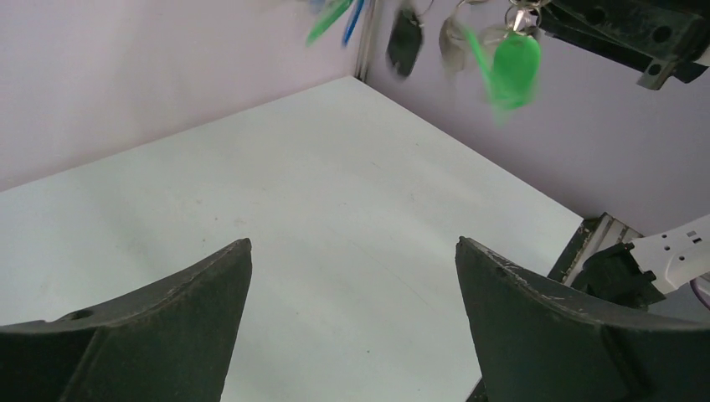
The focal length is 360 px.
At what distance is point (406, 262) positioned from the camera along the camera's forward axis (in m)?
0.60

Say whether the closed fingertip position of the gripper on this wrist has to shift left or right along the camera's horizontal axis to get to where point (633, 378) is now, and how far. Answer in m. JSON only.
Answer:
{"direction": "right", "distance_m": 0.046}

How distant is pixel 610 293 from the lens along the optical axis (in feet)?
1.57

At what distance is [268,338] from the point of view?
1.559ft

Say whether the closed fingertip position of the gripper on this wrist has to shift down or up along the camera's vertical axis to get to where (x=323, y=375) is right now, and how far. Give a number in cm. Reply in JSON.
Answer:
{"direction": "down", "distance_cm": 20.2}

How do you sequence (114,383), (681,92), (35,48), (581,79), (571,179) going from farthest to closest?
(571,179)
(581,79)
(681,92)
(35,48)
(114,383)

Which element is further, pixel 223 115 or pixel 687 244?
pixel 223 115

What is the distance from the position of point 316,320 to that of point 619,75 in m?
0.69

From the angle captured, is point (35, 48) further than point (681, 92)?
No

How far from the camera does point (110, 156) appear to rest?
65.5 cm

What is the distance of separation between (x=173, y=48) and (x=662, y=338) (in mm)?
752

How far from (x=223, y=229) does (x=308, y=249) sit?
14.2 cm

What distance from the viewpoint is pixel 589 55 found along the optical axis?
26.63 inches

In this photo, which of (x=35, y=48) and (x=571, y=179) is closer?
(x=35, y=48)

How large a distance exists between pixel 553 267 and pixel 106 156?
84.2 cm

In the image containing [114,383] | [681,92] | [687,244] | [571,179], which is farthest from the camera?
[571,179]

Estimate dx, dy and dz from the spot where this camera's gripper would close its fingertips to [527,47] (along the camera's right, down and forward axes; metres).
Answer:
(0.079, -0.089, 0.012)

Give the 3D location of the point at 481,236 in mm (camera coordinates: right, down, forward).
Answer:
(230, 65, 667)

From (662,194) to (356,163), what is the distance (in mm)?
604

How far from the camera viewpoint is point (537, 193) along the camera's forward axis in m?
0.79

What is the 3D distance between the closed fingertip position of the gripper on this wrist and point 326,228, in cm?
47.7

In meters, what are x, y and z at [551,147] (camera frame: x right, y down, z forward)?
(0.432, -0.119, 0.798)

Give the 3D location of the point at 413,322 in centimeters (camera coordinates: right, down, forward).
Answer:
(8.2, 17.7, 52.8)

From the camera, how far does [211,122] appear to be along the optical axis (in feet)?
2.53

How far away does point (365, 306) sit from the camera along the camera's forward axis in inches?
20.89

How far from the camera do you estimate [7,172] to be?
560mm

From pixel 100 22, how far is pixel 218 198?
1.035 feet
